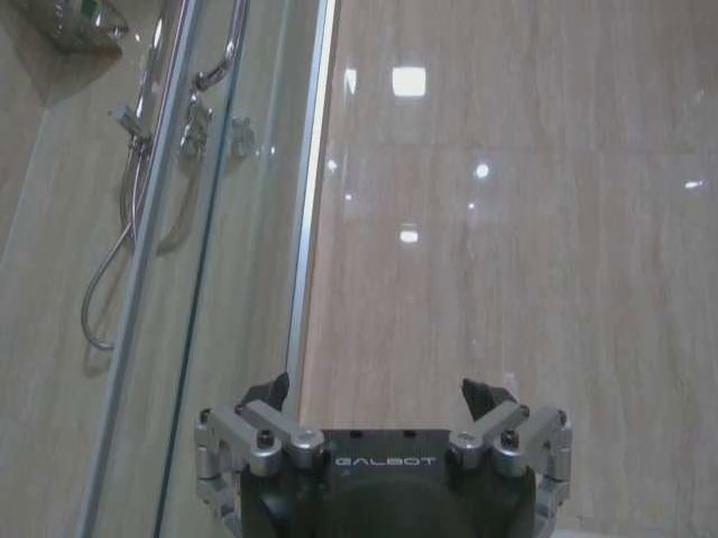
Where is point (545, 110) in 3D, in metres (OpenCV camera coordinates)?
(0.414, -0.278, 0.806)

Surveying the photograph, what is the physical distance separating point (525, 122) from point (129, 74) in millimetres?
922

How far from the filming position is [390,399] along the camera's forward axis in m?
0.68

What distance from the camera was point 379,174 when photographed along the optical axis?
0.81 m

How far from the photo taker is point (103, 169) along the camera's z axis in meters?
0.81

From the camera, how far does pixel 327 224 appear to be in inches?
31.24

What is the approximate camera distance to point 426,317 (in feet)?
2.35

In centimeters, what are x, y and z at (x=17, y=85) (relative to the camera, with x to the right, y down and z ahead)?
(-76.0, -31.7, 80.7)

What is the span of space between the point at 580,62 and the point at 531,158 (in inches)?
9.26

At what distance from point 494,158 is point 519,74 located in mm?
183

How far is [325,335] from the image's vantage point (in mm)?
731

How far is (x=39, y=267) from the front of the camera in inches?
30.85

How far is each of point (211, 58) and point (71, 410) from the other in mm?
610

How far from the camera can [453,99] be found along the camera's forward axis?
845mm

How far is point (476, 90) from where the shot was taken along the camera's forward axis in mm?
845

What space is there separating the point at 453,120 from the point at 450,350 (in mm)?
401

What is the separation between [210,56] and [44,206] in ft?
2.09

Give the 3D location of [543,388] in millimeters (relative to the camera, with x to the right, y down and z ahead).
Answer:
(316, 146, 625)
